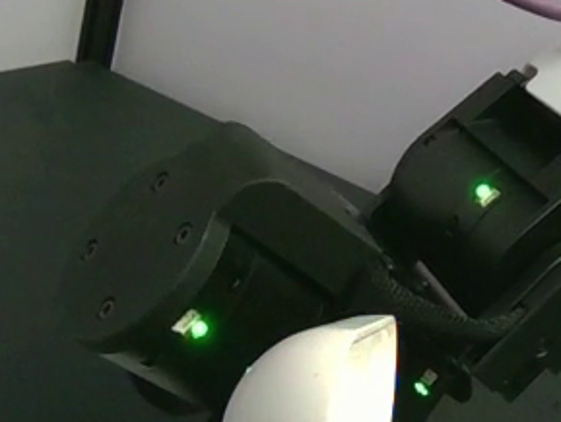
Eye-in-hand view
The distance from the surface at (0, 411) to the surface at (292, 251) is 32.3 cm.
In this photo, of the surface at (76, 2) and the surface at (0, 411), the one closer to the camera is the surface at (0, 411).
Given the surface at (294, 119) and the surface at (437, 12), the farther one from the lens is the surface at (294, 119).
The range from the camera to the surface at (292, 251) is 22.7 cm.
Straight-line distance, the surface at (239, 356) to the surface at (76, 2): 82.8 cm.
